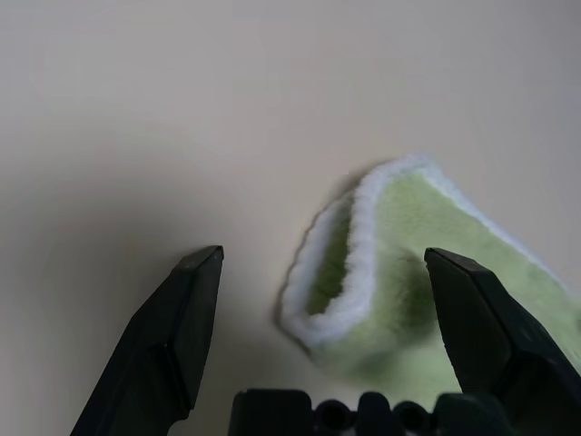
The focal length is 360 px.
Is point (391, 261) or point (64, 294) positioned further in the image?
point (391, 261)

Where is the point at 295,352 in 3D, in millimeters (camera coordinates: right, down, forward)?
(1, 51, 142)

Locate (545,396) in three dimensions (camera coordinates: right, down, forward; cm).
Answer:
(4.9, 3.4, 6.9)

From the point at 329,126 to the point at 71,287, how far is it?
12.8 centimetres

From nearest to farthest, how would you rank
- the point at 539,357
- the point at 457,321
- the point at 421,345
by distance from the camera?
the point at 539,357, the point at 457,321, the point at 421,345

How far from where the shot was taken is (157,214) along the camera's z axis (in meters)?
0.13

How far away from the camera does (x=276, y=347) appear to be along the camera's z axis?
13.9 cm

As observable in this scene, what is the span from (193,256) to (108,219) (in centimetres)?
3.8

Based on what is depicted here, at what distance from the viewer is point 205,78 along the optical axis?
157 mm

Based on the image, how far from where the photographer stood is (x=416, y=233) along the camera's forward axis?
6.46 inches

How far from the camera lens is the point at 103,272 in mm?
116

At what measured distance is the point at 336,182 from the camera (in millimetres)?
170

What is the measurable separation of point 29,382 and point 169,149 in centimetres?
8.8

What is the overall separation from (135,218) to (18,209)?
0.111ft

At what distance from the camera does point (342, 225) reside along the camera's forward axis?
0.15 meters

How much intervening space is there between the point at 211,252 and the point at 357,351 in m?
0.07

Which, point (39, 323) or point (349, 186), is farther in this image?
point (349, 186)

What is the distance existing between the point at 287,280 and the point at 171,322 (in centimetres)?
7.4

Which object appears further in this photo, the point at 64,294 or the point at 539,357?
the point at 64,294

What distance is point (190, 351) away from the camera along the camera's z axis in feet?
0.28

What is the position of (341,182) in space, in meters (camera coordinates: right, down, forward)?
(0.024, -0.020, 0.171)

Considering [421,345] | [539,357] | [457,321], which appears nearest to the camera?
[539,357]

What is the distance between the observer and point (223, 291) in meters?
0.13
